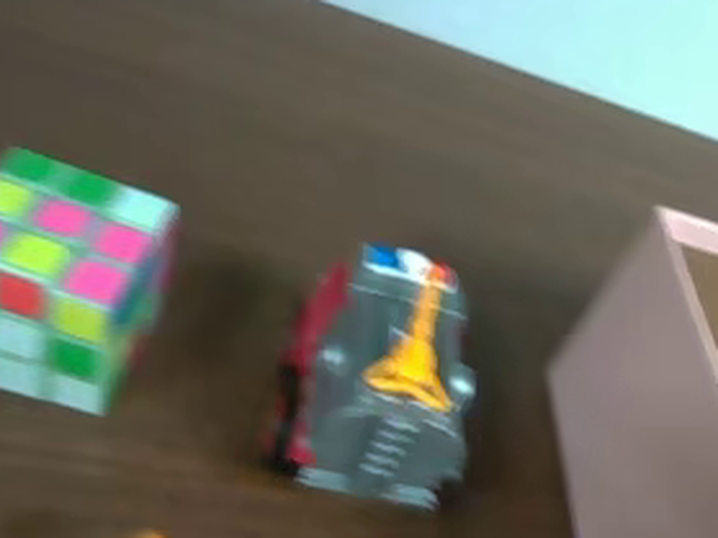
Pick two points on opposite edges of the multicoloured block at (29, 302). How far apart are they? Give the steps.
Physical size: about 7.6 cm
Edges: (5, 386), (69, 167)
Size in the image = sqrt((69 - 5)^2 + (386 - 167)^2) = 228 px
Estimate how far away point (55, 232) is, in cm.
25.9
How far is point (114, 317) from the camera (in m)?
0.257
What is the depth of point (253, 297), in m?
0.353
